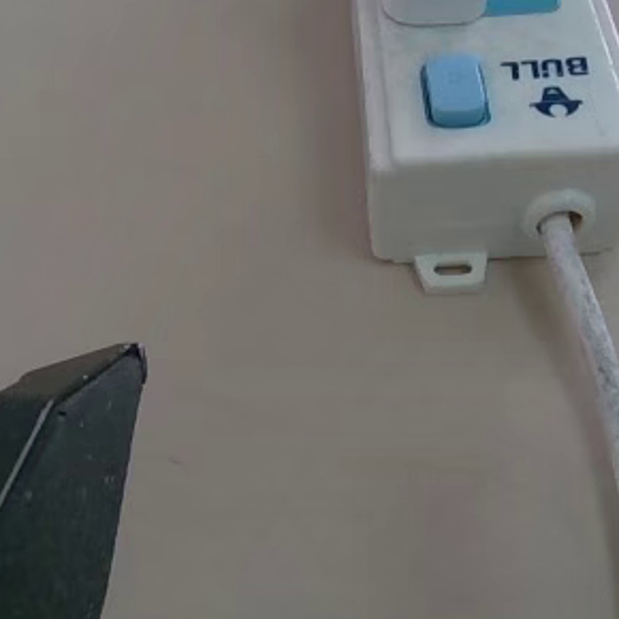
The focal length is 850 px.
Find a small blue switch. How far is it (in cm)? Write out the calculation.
Pixel: (451, 90)
Edge pixels: (424, 96), (485, 86)
Size in pixels = sqrt((485 - 424)**2 + (96 - 86)**2) = 62 px
Physical size ~ 1.2 cm
Depth = focal length * physical size / size in pixels = 850 * 1.2 / 62 = 16.5 cm
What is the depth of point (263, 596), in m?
0.153
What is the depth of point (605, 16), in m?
0.183
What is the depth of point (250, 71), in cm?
22.5
